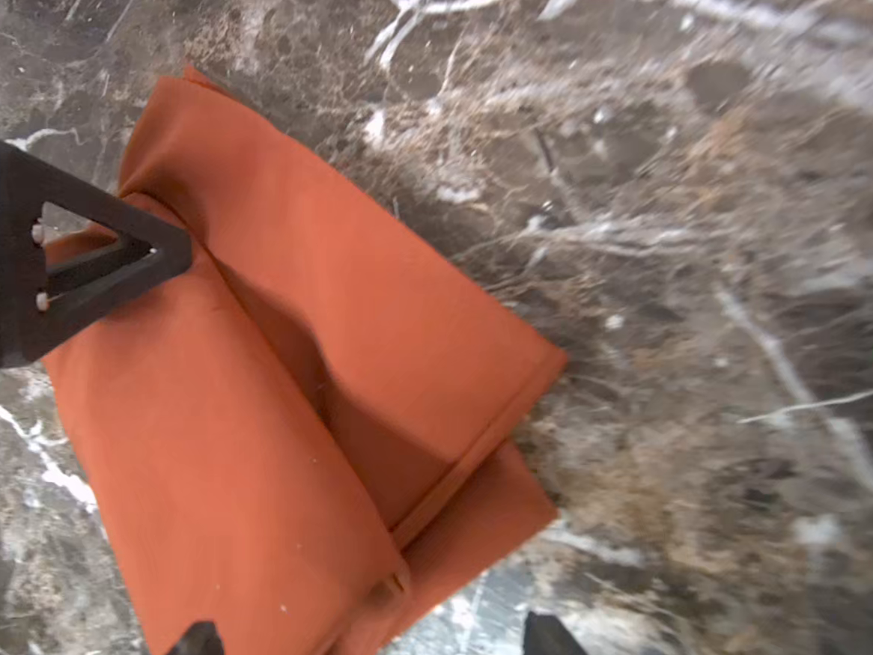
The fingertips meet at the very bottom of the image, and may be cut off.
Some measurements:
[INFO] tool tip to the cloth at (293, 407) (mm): 86
